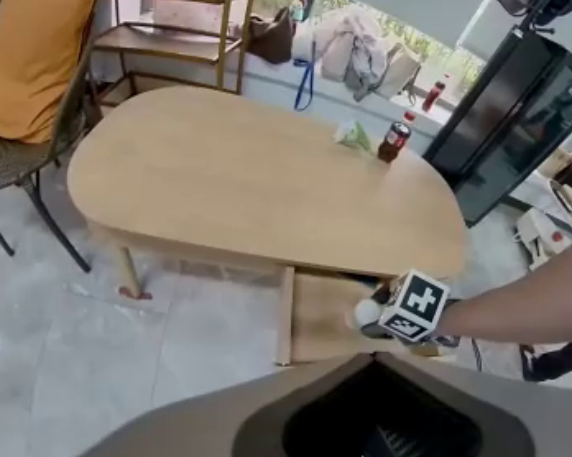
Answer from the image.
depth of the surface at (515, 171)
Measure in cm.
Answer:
around 87.3 cm
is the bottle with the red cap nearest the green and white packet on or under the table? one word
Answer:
On
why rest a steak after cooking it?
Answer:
Resting lets the juices redistribute so less runs out when you cut it.
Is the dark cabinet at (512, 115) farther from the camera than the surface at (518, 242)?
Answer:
no
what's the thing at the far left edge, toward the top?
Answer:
chair with an orange cushion
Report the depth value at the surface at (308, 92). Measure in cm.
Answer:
around 120.6 cm
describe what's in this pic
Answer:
A hand wearing a cube with black and white markers reaches into an open drawer of a light wooden table, with a chair, a shelf, a cluttered windowsill and a dark cabinet around it.
